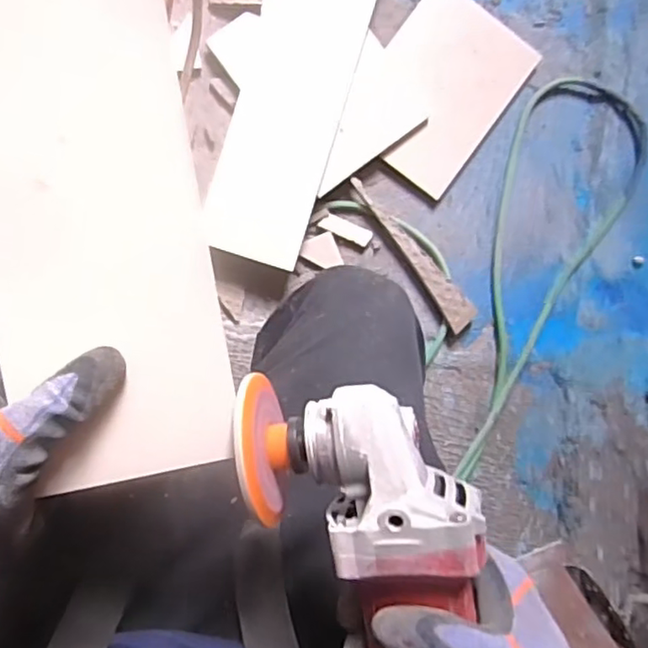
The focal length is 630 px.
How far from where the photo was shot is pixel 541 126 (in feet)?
2.376

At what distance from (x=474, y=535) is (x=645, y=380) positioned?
0.560 m

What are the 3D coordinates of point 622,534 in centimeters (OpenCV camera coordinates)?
(33.0, 24.0, 75.8)

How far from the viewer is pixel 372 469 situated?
289 mm

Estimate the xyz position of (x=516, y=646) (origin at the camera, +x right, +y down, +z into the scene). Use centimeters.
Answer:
(8.2, 14.2, 28.6)

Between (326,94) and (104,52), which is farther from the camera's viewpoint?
(326,94)

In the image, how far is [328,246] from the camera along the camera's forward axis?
0.671 metres

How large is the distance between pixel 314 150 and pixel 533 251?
0.271m

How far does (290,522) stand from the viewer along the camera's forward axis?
389mm

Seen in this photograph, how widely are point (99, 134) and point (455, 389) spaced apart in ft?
1.701

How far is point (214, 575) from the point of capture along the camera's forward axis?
1.287ft

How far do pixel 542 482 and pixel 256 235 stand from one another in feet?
1.393

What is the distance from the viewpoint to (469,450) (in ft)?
2.347

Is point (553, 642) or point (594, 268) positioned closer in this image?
point (553, 642)

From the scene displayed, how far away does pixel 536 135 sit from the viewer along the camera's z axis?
72.4cm

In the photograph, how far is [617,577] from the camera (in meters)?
0.760

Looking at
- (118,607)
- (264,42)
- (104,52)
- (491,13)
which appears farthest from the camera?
(491,13)

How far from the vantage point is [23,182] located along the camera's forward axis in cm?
27.8

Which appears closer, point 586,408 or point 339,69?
point 339,69

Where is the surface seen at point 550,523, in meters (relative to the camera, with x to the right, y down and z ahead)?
(0.248, 0.225, 0.741)

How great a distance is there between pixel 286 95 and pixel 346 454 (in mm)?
463

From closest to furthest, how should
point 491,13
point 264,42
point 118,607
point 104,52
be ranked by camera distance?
point 104,52
point 118,607
point 264,42
point 491,13

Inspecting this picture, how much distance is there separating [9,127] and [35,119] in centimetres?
1.2
